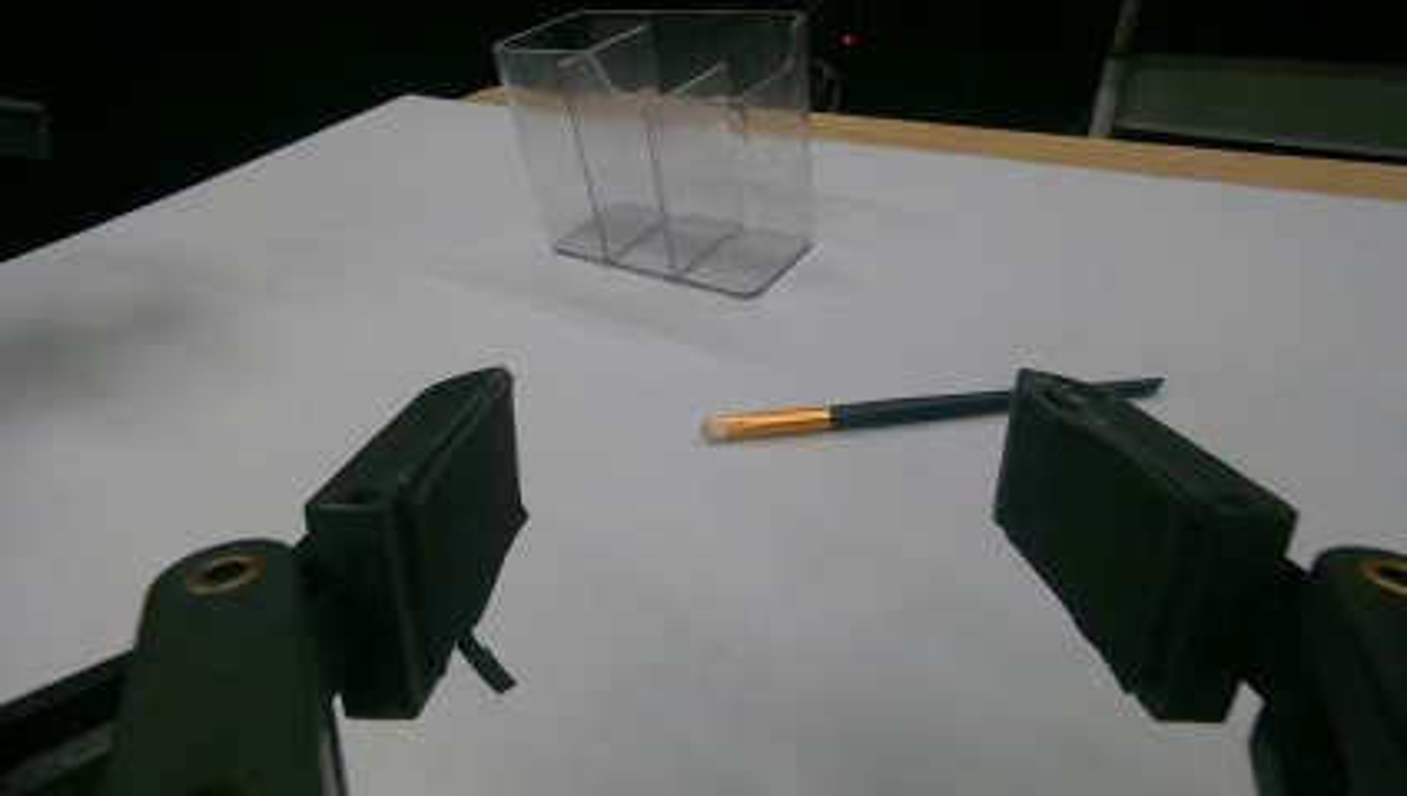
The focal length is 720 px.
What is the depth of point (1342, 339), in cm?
25.2
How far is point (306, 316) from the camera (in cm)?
36.0
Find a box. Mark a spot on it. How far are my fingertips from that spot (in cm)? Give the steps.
Where the fingertips would meet: at (759, 439), depth ≈ 11.2 cm
Box: at (671, 147), depth ≈ 28.6 cm
Ahead = object depth − fingertip depth = 28.6 − 11.2 = 17.4 cm
Right of the fingertips ≈ -2.1 cm
Down from the fingertips ≈ -10.6 cm
Distance = √(ahead² + right² + down²) = √(17.4² + (-2.1)² + (-10.6)²) = 20.5 cm
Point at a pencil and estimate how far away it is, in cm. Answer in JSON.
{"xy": [930, 409], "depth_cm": 24.1}
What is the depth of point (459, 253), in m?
0.394
